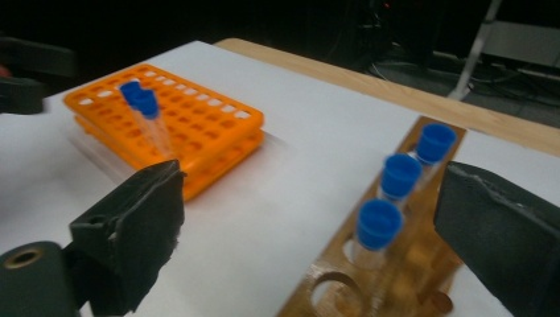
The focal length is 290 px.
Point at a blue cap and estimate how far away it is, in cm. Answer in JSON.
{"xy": [379, 218], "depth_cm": 11.1}
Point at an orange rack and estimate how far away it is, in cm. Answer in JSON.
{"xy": [213, 123], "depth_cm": 29.8}
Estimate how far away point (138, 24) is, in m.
1.040
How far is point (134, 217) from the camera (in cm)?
6.2
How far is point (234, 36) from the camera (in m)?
1.575
